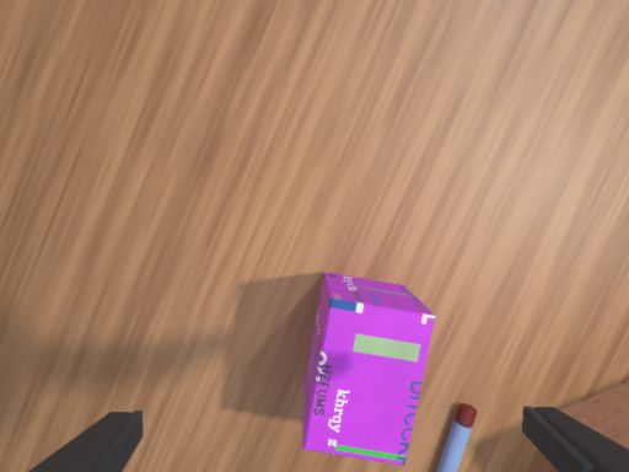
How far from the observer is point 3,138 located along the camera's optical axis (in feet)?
0.79

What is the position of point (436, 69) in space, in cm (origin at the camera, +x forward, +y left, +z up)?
(24.1, -5.9, 8.1)

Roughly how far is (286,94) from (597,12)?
0.15 meters

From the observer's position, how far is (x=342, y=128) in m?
0.24

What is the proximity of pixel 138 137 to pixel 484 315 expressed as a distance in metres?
0.19

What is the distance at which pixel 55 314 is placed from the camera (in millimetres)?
249

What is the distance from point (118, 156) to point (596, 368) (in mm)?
264

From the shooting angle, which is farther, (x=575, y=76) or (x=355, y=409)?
(x=575, y=76)

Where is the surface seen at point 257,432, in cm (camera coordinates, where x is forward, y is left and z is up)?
(25.7, 2.9, -10.1)

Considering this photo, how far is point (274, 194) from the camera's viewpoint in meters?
0.25

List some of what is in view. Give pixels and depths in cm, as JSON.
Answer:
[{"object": "box", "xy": [365, 369], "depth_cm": 19.0}]

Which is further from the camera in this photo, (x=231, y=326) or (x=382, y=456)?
(x=231, y=326)

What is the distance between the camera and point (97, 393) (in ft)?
0.83

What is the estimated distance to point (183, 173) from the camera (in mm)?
244

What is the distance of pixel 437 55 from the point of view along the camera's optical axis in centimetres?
24.1

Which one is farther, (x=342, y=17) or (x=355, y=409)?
(x=342, y=17)

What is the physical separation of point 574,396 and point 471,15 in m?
0.20

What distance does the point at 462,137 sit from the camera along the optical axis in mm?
244
